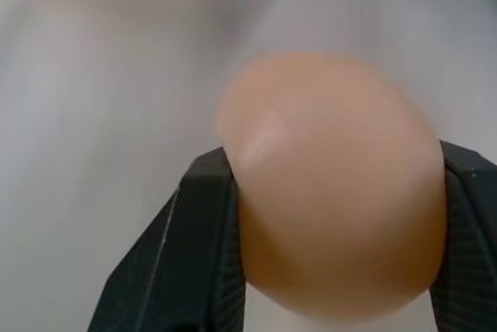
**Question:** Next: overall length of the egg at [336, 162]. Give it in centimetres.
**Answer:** 4.3 centimeters

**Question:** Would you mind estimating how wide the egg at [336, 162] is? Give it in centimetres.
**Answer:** 3.0 centimeters

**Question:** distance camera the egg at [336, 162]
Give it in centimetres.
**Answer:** 7.5 centimeters

